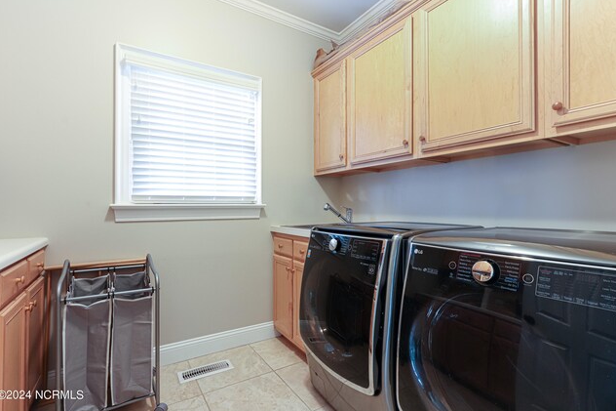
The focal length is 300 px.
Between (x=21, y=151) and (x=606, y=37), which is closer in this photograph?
(x=606, y=37)

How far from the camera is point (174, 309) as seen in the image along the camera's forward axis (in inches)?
83.8

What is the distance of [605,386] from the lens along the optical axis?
0.71m

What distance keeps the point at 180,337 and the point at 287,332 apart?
76 cm

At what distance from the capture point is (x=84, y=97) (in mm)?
1835

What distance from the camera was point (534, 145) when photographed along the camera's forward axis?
150 cm

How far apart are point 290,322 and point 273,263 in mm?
501

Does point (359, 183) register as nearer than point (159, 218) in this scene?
No

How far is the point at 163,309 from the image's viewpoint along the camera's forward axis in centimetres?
209

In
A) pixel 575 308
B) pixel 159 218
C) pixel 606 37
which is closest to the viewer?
pixel 575 308

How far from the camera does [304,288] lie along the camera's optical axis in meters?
1.79

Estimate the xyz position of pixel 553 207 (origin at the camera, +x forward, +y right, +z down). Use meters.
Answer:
(1.50, 1.22, 0.01)

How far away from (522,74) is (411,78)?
0.60 meters

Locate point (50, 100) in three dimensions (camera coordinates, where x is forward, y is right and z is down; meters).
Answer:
(1.75, -1.50, -0.61)

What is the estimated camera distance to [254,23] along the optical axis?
95.3 inches

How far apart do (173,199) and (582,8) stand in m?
2.32

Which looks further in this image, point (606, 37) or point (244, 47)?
point (244, 47)

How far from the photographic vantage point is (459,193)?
6.27 ft

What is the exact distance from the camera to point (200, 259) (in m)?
2.22

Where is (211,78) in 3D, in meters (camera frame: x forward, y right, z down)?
(2.24, -0.72, -0.95)

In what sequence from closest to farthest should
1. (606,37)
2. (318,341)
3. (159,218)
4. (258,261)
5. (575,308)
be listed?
(575,308) < (606,37) < (318,341) < (159,218) < (258,261)

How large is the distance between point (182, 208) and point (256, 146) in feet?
2.51

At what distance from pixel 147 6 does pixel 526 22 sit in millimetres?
2208
